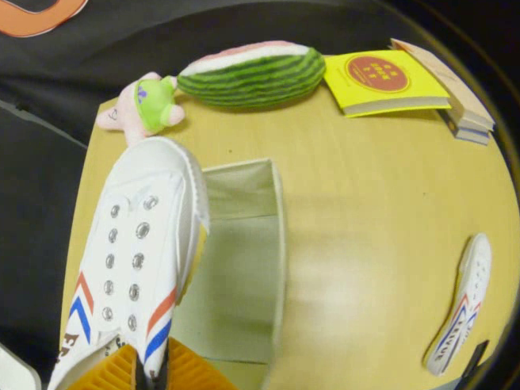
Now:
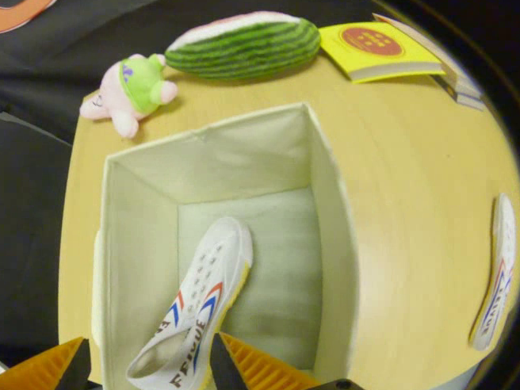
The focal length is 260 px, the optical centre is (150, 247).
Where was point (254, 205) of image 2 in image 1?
[232, 225]
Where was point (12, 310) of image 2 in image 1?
[14, 294]
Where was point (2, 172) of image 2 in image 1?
[18, 167]
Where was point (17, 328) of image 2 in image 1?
[18, 312]
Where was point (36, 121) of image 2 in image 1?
[54, 121]
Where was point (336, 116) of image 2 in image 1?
[321, 151]
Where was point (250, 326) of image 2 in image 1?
[217, 323]
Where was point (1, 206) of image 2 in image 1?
[15, 198]
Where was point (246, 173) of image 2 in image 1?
[225, 202]
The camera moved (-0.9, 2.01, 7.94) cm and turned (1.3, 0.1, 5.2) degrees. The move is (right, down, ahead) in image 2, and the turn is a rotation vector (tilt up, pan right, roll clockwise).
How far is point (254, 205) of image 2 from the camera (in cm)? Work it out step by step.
Match in image 1: (232, 225)
Lens distortion: too large to triangulate
Depth by eye ~ 31.3 cm
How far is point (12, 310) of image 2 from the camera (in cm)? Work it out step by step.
Match in image 1: (14, 294)
Lens distortion: too large to triangulate
Depth by eye ~ 87.5 cm
